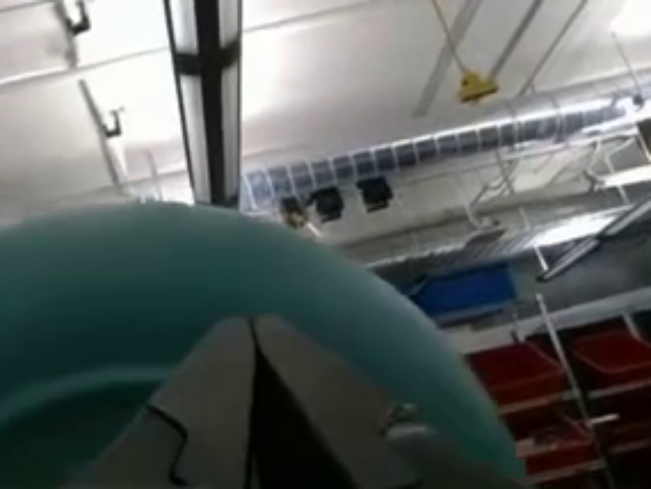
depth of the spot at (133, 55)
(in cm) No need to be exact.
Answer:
approx. 307 cm
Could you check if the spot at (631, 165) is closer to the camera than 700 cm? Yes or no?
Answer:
yes
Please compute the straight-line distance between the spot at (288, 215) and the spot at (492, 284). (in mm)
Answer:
approx. 1295 mm
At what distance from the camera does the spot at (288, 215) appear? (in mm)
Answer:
approx. 4631 mm
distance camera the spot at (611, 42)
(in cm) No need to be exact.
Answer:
approx. 418 cm
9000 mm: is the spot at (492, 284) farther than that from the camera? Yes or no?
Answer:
no
